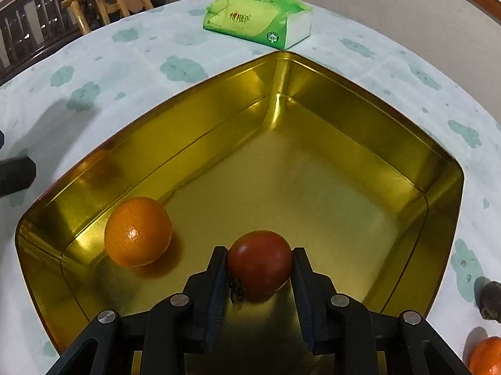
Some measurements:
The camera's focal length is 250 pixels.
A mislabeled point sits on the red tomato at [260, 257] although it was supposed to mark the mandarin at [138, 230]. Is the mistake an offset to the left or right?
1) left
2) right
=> 2) right
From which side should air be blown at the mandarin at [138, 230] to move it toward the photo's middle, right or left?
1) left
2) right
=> 1) left
